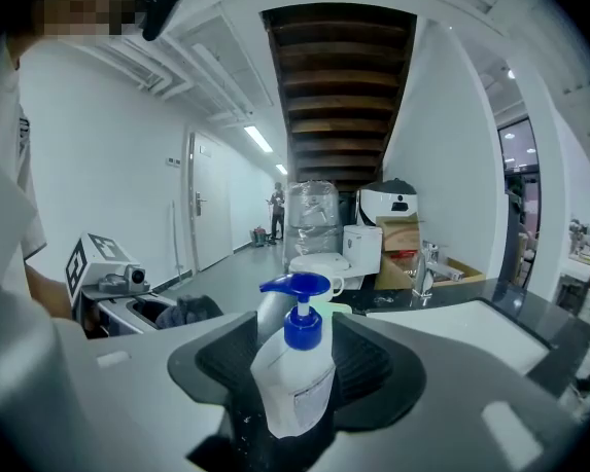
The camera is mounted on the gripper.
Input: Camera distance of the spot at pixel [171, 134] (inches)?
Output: 53.4 inches
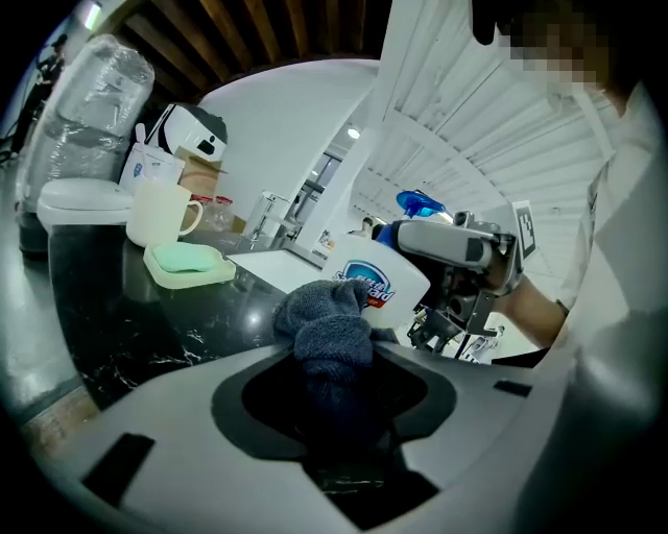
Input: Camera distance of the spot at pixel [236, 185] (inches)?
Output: 43.1 inches
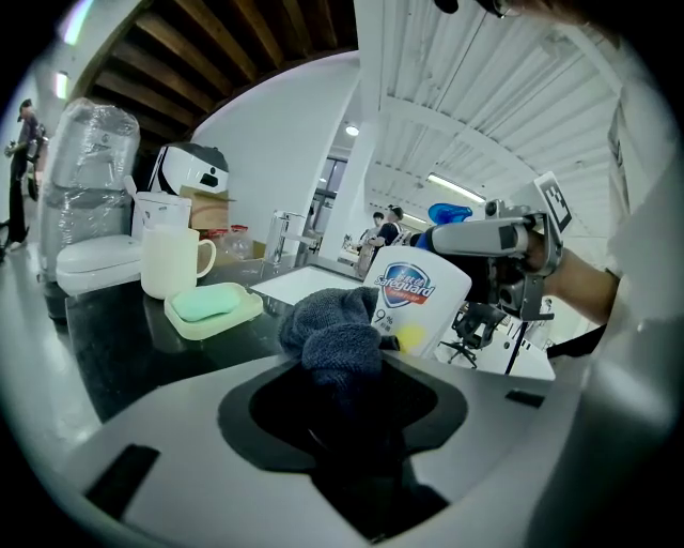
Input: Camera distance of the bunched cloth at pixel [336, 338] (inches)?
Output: 3.3 inches
